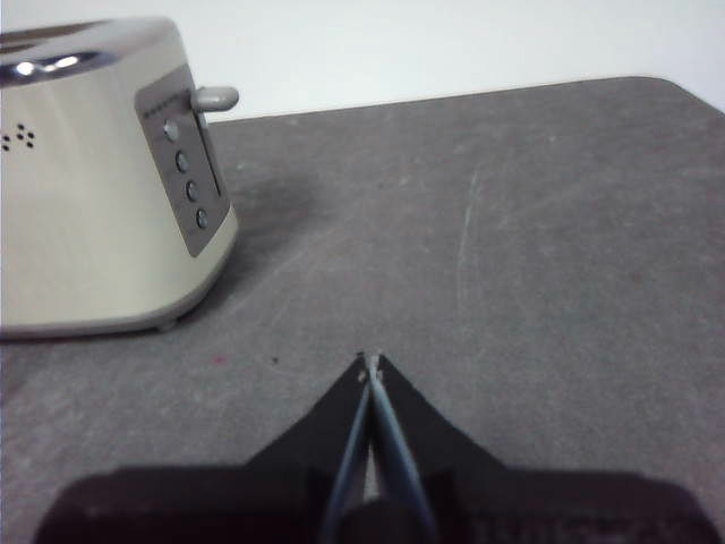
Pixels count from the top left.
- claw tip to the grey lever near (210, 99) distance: 284 mm
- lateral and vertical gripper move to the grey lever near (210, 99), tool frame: 108 mm to the left, 55 mm up
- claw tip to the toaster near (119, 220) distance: 241 mm
